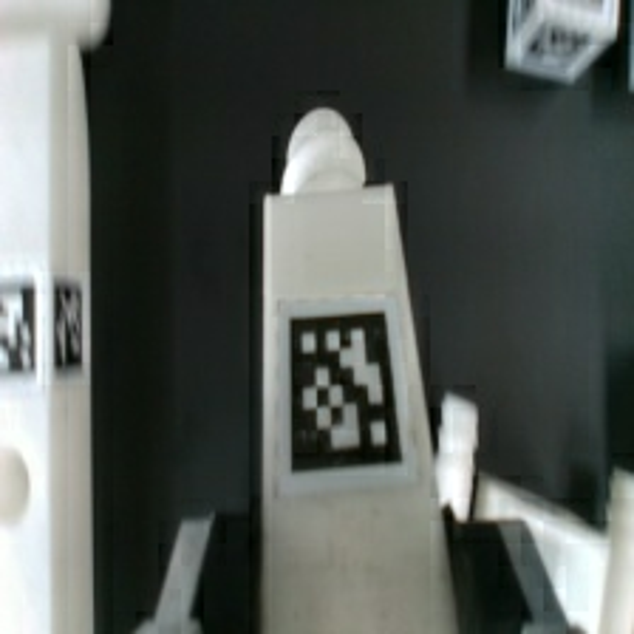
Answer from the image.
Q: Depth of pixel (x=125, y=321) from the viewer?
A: 19.1 cm
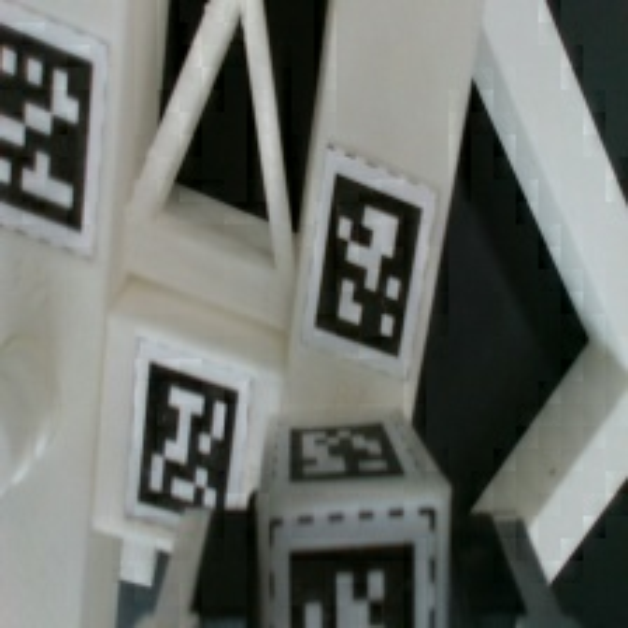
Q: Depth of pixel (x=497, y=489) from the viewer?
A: 21.6 cm
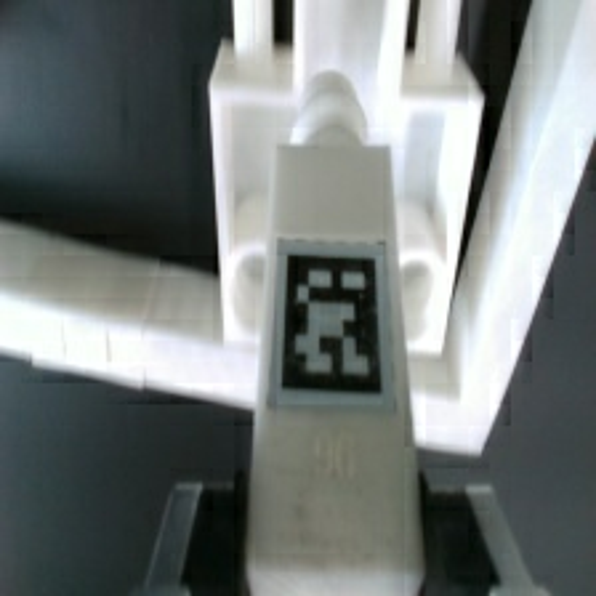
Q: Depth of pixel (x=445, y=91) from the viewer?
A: 16.5 cm
